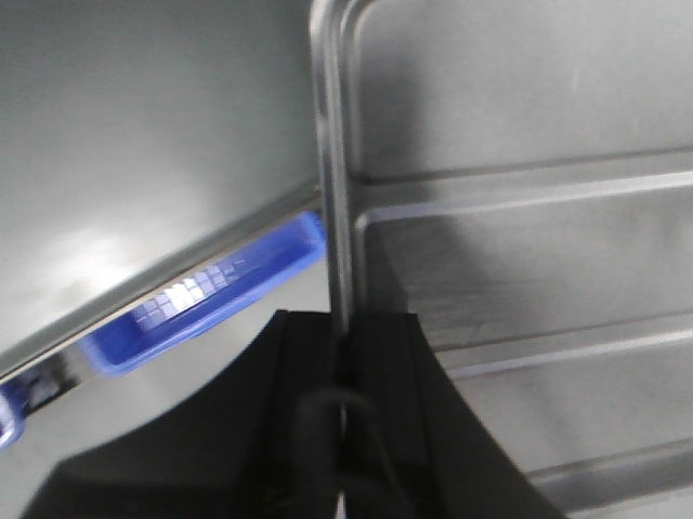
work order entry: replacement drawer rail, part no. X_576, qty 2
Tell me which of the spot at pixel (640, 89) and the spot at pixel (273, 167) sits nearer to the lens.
spot at pixel (640, 89)

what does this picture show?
a close-up of dark gripper fingers at a thin grey upright edge, with grey ridged panels on the right and a blurry blue object with a white patch on the left.

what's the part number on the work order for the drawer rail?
X_576

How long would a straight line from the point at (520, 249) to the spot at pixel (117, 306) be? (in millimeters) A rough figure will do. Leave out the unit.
170

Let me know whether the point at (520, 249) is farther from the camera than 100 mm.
yes

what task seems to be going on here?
it looks like the gripper is grasping or reaching for the edge of a grey panel, maybe to move it, though the goal isn't clear.

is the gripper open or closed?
closed, or very nearly

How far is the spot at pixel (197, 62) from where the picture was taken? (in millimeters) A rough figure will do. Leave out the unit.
226

